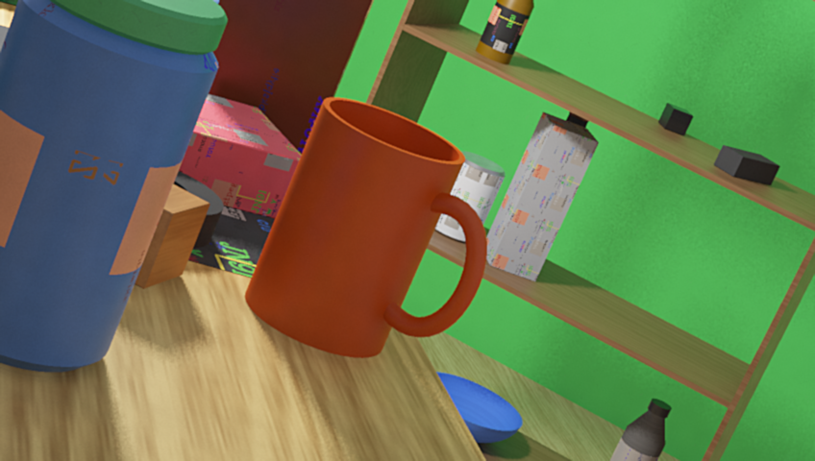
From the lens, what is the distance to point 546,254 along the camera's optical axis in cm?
223.6

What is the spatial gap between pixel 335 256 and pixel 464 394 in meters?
1.66

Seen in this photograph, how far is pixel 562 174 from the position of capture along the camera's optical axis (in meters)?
2.20

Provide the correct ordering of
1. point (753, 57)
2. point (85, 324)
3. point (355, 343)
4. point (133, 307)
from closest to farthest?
point (85, 324)
point (133, 307)
point (355, 343)
point (753, 57)

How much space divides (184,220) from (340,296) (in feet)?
0.26

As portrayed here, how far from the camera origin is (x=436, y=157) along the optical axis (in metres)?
0.81

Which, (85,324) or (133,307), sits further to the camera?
(133,307)

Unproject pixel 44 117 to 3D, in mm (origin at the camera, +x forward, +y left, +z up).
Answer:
(602, 131, 41)

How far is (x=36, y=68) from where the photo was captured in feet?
1.97

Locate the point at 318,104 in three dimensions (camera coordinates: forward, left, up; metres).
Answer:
(1.014, 0.054, 0.077)

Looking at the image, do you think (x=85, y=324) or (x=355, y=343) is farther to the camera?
(x=355, y=343)

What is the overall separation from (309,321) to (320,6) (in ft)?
0.93

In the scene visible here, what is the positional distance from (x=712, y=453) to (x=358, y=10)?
4.150 ft

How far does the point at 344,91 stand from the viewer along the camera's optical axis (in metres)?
3.57

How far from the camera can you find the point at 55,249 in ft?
2.02

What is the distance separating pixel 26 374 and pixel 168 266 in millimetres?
152

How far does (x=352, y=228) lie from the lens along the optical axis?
76.4 cm

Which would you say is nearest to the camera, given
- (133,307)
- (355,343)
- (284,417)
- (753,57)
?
(284,417)

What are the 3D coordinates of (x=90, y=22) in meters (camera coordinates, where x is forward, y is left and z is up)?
(0.597, 0.113, 0.075)

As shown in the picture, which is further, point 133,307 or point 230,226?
point 230,226

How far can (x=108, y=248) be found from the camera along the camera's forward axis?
2.052 feet

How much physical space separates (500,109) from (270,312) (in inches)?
105.98

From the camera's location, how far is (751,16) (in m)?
3.24
